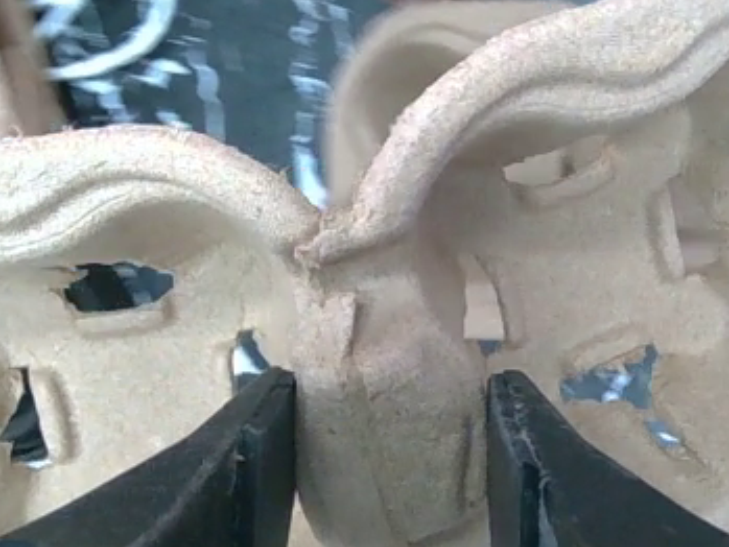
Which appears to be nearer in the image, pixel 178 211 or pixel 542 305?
pixel 178 211

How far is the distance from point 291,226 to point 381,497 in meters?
0.043

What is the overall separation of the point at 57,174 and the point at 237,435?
1.96 inches

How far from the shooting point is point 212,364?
180 mm

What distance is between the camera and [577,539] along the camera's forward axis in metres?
0.074

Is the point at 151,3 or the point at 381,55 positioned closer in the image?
the point at 381,55

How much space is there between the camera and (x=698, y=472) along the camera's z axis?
0.162m

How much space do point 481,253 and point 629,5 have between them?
0.055 m

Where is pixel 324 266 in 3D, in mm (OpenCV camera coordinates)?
(-5, -1, 132)

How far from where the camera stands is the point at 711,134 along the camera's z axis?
0.516 feet

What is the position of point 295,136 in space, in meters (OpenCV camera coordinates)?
(-0.027, -0.055, 0.370)

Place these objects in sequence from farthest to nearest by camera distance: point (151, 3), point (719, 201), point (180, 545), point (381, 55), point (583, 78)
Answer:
point (151, 3)
point (381, 55)
point (719, 201)
point (583, 78)
point (180, 545)

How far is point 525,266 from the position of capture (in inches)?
6.59

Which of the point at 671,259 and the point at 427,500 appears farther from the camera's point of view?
the point at 671,259

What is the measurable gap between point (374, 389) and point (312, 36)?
10.16 inches

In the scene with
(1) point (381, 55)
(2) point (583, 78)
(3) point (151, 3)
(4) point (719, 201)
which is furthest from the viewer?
(3) point (151, 3)

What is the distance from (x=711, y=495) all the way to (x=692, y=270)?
42 millimetres

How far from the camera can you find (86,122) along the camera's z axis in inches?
15.51

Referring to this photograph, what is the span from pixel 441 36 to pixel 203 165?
6.60 inches

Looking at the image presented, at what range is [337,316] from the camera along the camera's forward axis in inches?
5.22

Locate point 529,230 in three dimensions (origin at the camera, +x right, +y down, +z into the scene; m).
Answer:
(0.031, -0.008, 0.165)

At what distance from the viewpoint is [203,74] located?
1.239ft

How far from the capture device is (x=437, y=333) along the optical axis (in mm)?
132
